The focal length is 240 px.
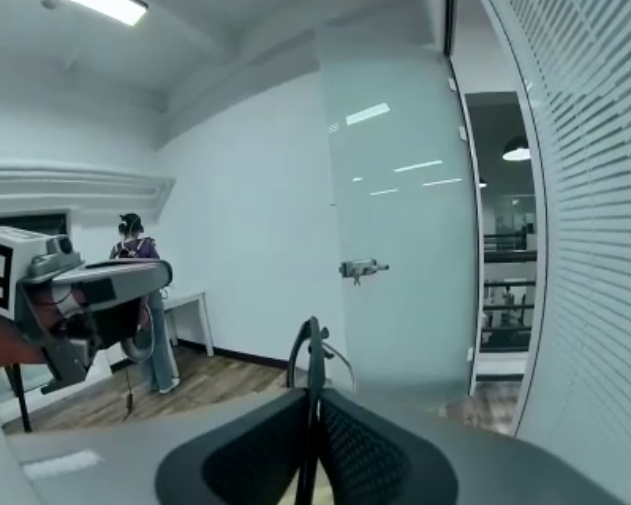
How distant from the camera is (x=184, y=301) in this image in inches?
84.61

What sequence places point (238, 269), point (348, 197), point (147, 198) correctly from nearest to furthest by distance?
point (348, 197), point (238, 269), point (147, 198)

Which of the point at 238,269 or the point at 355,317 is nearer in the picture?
the point at 355,317

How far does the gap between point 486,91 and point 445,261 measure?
1293mm

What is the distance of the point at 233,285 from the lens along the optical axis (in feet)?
7.26

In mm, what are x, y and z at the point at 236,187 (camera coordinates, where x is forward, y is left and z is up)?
(2092, 715, 596)

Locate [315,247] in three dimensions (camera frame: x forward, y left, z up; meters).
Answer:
(1.832, 0.000, 0.037)

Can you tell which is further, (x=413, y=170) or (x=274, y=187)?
(x=274, y=187)

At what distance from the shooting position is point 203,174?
2258 mm

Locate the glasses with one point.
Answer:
[309, 356]

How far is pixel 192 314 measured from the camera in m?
2.50

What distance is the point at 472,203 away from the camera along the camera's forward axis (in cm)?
127.9

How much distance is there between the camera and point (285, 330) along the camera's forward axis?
2017 millimetres

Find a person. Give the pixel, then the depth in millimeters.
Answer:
[136, 249], 1730 millimeters

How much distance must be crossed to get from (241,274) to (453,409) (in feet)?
6.62

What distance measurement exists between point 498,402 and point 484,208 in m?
1.58

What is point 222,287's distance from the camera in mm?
2277

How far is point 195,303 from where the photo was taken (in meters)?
2.44

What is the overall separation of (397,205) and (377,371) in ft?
2.91
